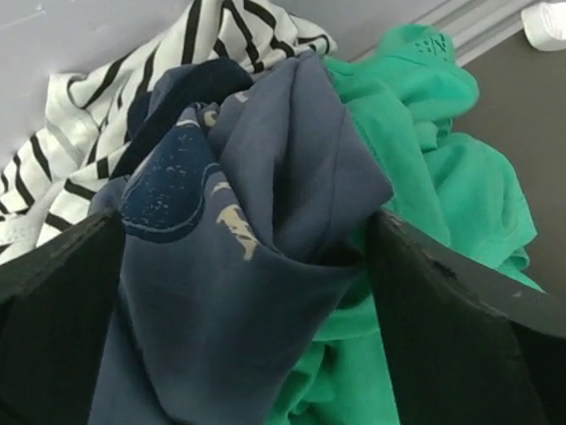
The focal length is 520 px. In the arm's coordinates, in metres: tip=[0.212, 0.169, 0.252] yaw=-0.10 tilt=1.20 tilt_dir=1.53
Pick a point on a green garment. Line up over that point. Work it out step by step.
Green garment: pixel (333, 421)
Where the gripper would land: (241, 219)
Gap right in the image: about 0.024 m
Gap up in the image: about -0.059 m
Image right, in the arm's axes = (cos(yaw), sin(yaw)) = (cos(-0.10), sin(-0.10)) = (0.995, -0.100)
Image up, in the arm's axes = (-sin(yaw), cos(yaw)) = (0.100, 0.995)
Move = gap right * image right + gap up * image up = 0.024 * (0.995, -0.100) + (-0.059) * (0.100, 0.995) = (0.018, -0.061) m
New position = tip + move = (0.212, 0.169) + (0.018, -0.061) = (0.230, 0.108) m
Distance to move = sqrt(0.018^2 + (-0.061)^2) = 0.064 m
Lined up before moving (within 0.02 m)? 0.064 >= 0.02, so no
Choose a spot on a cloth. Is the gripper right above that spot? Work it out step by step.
Cloth: pixel (256, 25)
Where the gripper would land: (241, 219)
Gap right in the image: about -0.006 m (measured in the arm's xy plane; from this camera angle, the point appears right of the landing spot)
Gap up in the image: about 0.116 m
Image right, in the arm's axes = (cos(yaw), sin(yaw)) = (cos(-0.10), sin(-0.10)) = (0.995, -0.100)
Image up, in the arm's axes = (-sin(yaw), cos(yaw)) = (0.100, 0.995)
Move = gap right * image right + gap up * image up = -0.006 * (0.995, -0.100) + 0.116 * (0.100, 0.995) = (0.006, 0.116) m
New position = tip + move = (0.212, 0.169) + (0.006, 0.116) = (0.218, 0.285) m
Distance to move = sqrt(0.006^2 + 0.116^2) = 0.116 m
Lined up (within 0.02 m)? 0.116 >= 0.02, so no
